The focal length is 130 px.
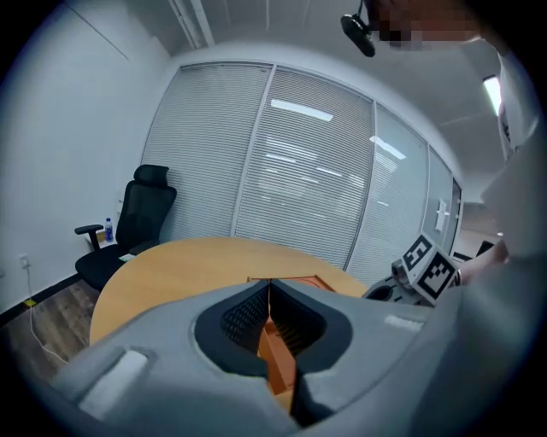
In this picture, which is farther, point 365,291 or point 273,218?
point 273,218

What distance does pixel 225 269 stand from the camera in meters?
0.476

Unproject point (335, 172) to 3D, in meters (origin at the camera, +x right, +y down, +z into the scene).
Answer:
(0.529, -0.374, 1.015)

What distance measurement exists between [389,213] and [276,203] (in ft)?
3.911

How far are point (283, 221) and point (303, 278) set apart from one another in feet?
2.194

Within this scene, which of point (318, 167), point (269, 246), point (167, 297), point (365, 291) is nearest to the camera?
point (167, 297)

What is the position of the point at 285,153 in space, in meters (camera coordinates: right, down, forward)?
(0.090, -0.511, 0.976)

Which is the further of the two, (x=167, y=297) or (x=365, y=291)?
(x=365, y=291)

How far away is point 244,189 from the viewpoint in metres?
0.998

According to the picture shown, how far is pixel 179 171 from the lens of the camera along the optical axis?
94.9cm

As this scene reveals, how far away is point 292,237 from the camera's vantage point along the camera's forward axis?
107.1 cm

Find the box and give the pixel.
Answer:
(279, 359)

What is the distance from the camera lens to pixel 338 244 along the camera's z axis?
1102mm

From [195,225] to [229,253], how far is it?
610 millimetres

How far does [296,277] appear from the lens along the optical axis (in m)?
0.399

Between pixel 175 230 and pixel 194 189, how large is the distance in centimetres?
43.6

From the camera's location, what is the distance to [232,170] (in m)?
0.980

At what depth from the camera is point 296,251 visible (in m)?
0.889
